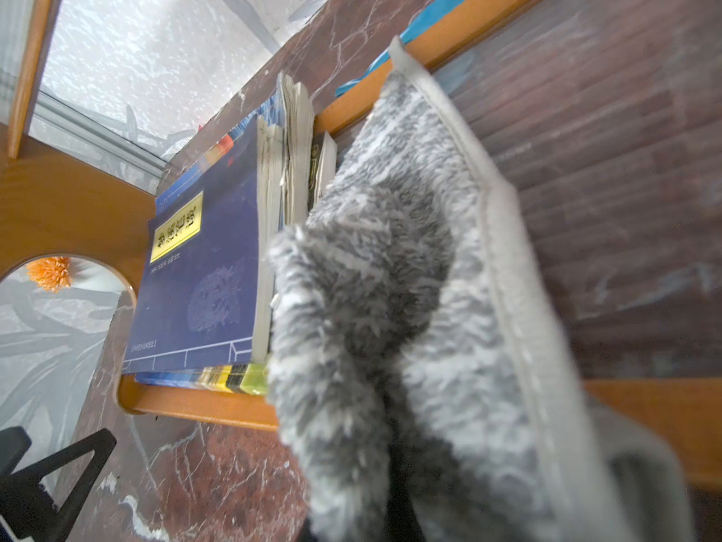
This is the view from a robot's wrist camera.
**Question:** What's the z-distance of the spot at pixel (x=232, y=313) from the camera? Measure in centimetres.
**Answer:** Somewhere near 16.5 cm.

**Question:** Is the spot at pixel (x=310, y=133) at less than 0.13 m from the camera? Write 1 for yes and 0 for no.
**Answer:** 0

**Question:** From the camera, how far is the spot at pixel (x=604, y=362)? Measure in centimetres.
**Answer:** 9.4 cm or so.

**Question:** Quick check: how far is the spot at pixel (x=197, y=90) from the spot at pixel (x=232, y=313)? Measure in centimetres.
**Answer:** Roughly 47.0 cm.

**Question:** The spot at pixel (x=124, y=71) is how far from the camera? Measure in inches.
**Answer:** It's 18.2 in away.

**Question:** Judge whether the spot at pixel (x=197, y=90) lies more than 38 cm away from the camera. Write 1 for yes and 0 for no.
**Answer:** 1

